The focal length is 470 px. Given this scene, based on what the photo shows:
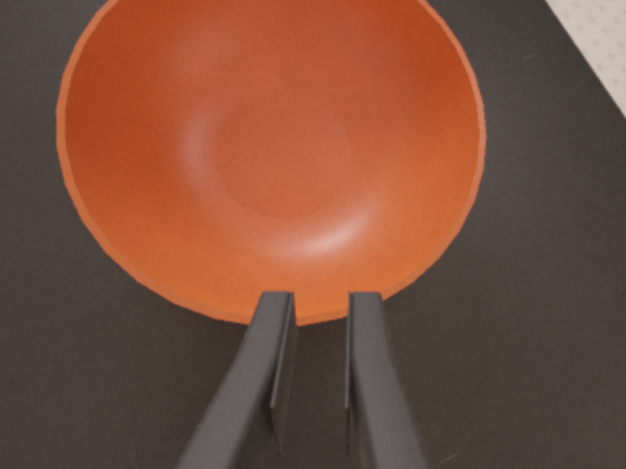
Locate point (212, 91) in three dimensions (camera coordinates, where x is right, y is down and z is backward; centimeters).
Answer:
(-5.3, -7.7, -25.1)

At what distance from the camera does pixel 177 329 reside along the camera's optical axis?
0.235 m

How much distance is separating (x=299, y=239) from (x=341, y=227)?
2.2cm

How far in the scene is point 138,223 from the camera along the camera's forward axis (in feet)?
0.688

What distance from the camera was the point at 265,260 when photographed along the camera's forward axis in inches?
9.07

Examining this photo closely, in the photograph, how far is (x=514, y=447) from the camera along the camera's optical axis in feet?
0.774

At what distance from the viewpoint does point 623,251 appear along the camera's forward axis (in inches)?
10.24

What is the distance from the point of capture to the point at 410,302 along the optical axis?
0.805 feet

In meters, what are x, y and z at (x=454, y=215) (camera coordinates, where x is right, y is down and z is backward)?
(0.061, -0.008, -0.198)

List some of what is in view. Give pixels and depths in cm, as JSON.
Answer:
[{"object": "bowl", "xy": [271, 129], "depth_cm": 25.3}]

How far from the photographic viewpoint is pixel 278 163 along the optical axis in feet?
0.820

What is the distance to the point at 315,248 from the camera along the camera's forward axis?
236 millimetres
